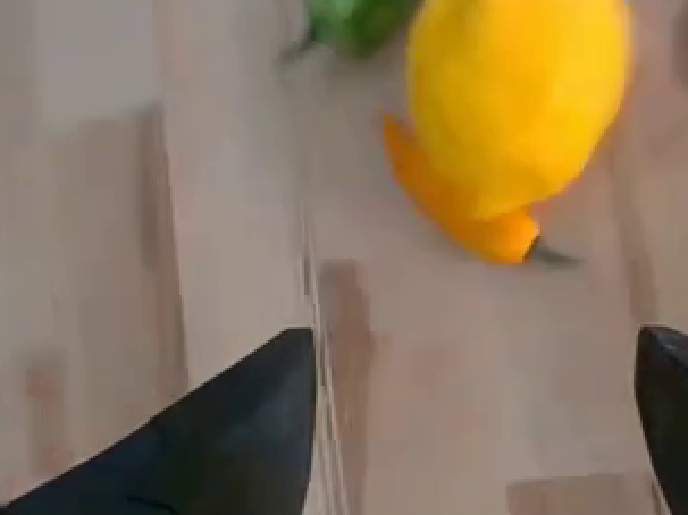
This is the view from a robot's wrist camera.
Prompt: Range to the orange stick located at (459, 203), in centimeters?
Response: 16.7 cm.

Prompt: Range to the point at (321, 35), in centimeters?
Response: 19.4 cm.

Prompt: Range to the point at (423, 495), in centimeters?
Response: 19.5 cm.

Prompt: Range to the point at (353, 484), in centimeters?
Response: 20.2 cm.

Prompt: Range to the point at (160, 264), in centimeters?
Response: 22.6 cm.

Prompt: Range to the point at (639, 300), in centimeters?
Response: 17.7 cm.

